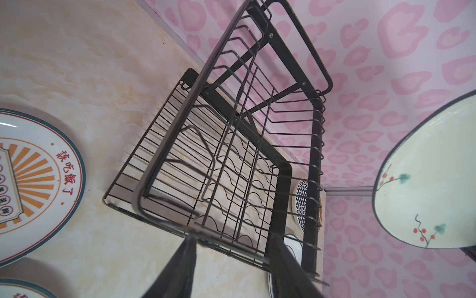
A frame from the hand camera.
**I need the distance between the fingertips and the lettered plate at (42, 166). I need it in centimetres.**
The gap is 30.0 centimetres.

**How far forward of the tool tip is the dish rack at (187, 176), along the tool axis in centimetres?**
Roughly 24.3 centimetres ahead of the tips.

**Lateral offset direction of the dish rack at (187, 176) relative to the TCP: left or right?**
Left for the dish rack at (187, 176).

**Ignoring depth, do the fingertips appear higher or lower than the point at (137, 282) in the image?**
The fingertips are higher in the image.

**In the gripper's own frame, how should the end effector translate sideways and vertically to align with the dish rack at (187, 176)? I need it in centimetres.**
It's 9.9 centimetres to the left and 13.1 centimetres down.

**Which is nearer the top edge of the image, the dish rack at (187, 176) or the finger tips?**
The dish rack at (187, 176) is closer to the top edge than the finger tips.

